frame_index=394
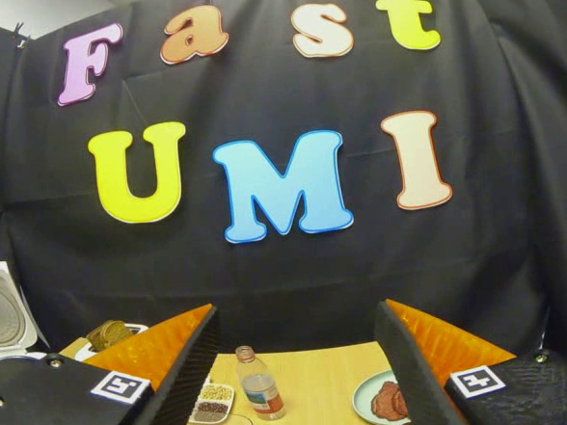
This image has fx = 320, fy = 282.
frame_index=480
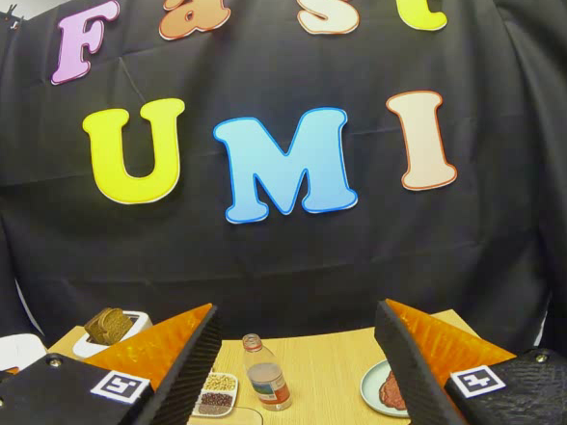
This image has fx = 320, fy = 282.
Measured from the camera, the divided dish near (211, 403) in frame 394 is 55 cm away.
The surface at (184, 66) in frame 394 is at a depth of 86 cm.
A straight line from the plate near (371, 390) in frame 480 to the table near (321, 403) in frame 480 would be 10 cm long.
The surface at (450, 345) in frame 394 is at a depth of 10 cm.
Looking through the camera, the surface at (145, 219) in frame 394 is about 88 cm away.
